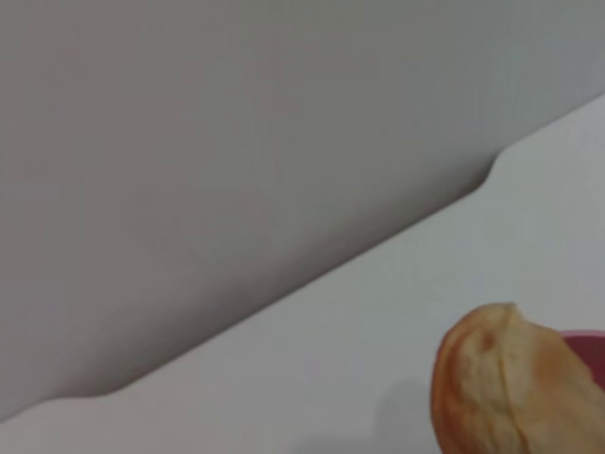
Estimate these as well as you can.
Please compare the spot at pixel <261, 427> and the spot at pixel <106, 92> and say which is nearer to the camera.
(A) the spot at pixel <261, 427> (B) the spot at pixel <106, 92>
Answer: B
Please compare the spot at pixel <362, 268> and the spot at pixel <243, 99> and say which is nearer to the camera.
(A) the spot at pixel <243, 99> (B) the spot at pixel <362, 268>
Answer: A
what depth is the spot at pixel <591, 326> at
(A) 14 centimetres (B) 62 centimetres (C) 37 centimetres (D) 22 centimetres
Answer: C
